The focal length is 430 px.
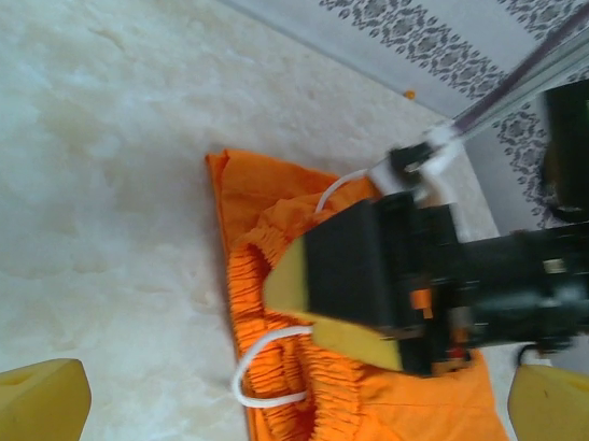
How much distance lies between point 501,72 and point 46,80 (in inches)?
26.93

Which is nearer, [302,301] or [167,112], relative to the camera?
[302,301]

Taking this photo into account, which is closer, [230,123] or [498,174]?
[230,123]

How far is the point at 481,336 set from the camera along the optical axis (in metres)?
0.20

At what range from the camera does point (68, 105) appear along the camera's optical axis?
28.7 centimetres

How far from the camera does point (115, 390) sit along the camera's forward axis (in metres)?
0.23

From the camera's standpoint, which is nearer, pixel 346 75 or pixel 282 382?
pixel 282 382

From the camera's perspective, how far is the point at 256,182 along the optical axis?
35.1 centimetres

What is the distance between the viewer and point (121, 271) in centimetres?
26.0

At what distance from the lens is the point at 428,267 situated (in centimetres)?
18.3

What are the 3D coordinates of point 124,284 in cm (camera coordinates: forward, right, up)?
(25.8, -10.4, -3.9)

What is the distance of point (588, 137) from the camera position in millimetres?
183

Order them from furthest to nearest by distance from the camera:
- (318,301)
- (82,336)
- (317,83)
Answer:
(317,83)
(82,336)
(318,301)

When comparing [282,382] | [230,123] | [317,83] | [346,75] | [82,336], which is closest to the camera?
[82,336]

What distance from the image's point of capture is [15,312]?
216 mm

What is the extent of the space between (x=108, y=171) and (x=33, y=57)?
3.66 inches

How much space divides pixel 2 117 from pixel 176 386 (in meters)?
0.19

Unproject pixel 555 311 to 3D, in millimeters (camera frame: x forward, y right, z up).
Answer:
(193, 121, -42)

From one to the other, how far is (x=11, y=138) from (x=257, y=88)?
23.7 centimetres

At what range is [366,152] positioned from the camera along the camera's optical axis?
513 millimetres

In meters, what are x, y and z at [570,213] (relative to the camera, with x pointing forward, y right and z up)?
(0.200, 0.132, 0.003)

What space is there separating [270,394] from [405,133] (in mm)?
442

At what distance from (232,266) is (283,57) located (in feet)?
0.96
